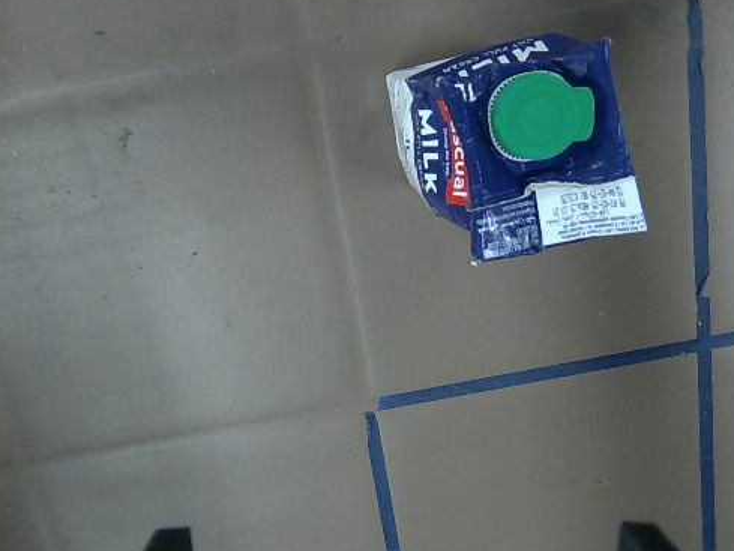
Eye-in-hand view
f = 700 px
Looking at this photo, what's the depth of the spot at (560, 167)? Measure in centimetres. 26.4 centimetres.
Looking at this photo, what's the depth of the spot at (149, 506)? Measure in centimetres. 49.9 centimetres.
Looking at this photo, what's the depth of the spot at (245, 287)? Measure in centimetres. 45.8 centimetres.
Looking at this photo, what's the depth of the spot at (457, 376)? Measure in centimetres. 48.5 centimetres.
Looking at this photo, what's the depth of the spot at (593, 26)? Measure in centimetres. 42.9 centimetres.
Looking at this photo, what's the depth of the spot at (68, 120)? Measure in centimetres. 42.2 centimetres.
